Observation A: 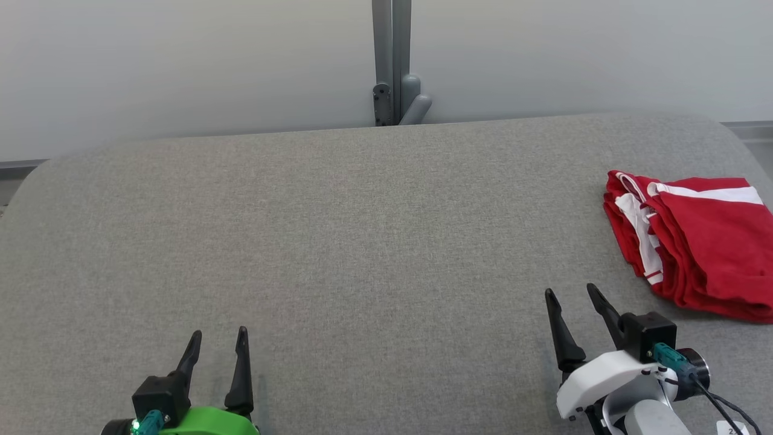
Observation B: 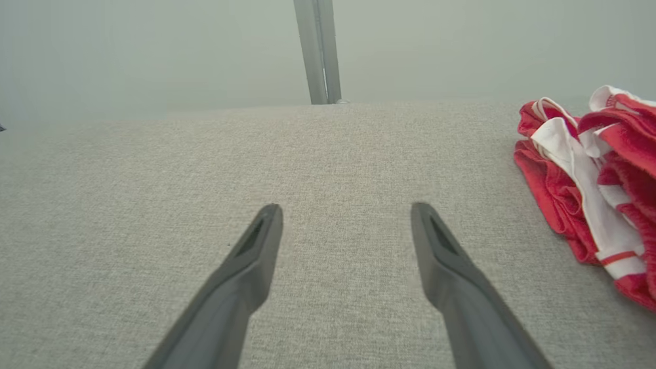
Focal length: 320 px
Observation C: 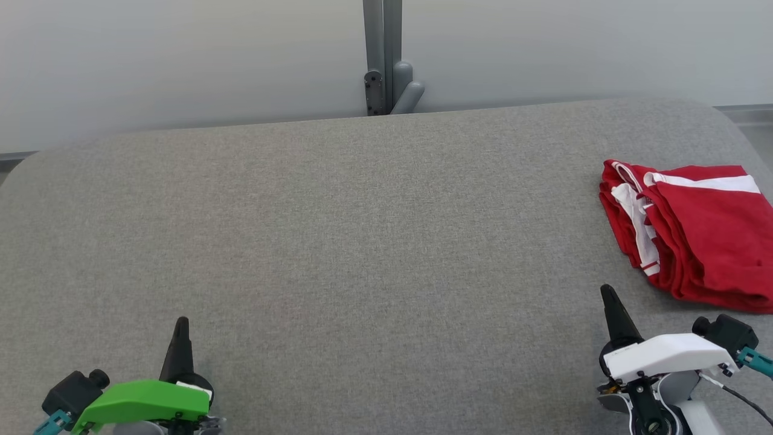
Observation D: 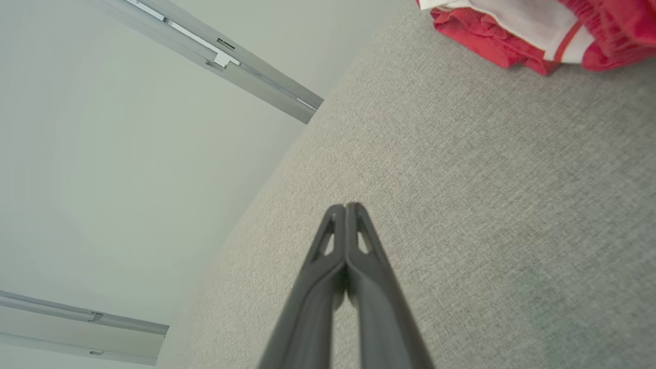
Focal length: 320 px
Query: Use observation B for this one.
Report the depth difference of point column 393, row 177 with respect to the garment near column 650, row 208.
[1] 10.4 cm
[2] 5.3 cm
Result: 1
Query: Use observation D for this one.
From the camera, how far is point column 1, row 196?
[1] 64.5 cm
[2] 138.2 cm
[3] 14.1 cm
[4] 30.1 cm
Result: 1
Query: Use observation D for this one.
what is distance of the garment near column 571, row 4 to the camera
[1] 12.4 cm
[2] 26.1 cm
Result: 1
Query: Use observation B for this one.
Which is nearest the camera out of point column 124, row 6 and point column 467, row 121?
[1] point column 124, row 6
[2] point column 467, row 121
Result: 2
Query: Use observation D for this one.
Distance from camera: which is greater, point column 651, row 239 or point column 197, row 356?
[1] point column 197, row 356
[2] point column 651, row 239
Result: 1
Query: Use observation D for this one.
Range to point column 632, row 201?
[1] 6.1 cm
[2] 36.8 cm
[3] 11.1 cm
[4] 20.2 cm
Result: 3
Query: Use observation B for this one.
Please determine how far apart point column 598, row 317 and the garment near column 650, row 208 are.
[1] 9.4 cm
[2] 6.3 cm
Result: 2
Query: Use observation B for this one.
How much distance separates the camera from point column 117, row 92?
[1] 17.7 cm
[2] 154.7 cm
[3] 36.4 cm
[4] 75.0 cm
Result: 4
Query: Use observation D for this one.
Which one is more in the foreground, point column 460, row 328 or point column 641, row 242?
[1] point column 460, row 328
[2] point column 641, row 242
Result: 2
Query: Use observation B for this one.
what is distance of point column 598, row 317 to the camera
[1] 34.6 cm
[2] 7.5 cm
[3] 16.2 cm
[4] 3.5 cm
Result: 3
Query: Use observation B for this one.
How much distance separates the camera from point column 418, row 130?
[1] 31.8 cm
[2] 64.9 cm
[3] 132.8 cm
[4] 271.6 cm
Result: 1
